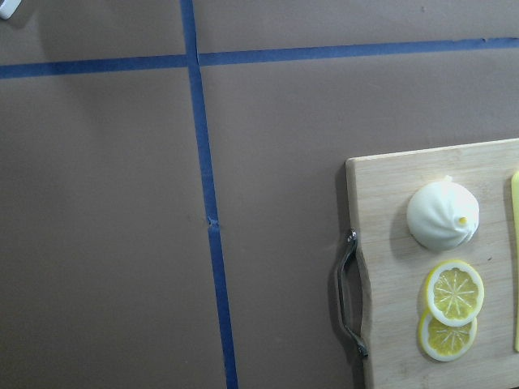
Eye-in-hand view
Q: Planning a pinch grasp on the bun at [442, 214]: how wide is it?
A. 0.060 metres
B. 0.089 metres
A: A
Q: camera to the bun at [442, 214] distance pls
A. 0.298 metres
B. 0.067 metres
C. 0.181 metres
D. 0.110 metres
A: A
